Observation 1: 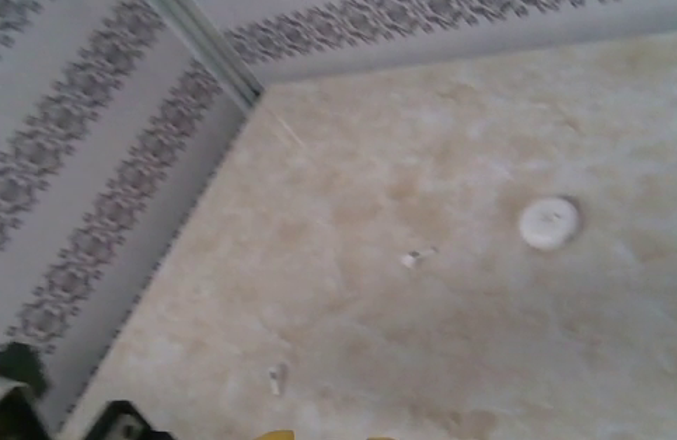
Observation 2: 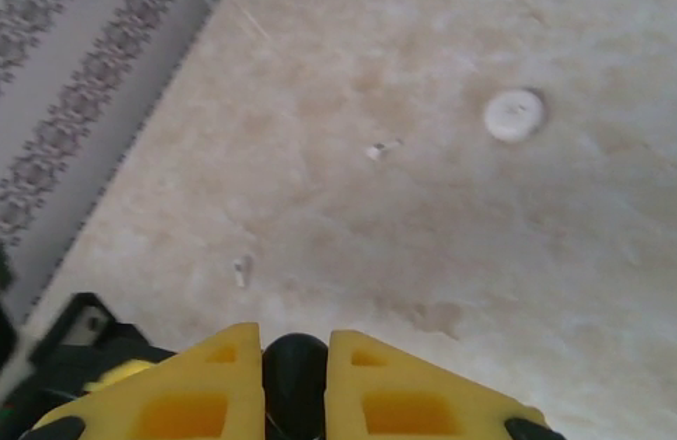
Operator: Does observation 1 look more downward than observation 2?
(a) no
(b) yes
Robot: (a) no
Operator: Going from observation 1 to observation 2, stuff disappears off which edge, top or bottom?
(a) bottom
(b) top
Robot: (b) top
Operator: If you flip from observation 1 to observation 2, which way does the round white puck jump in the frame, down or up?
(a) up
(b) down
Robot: (a) up
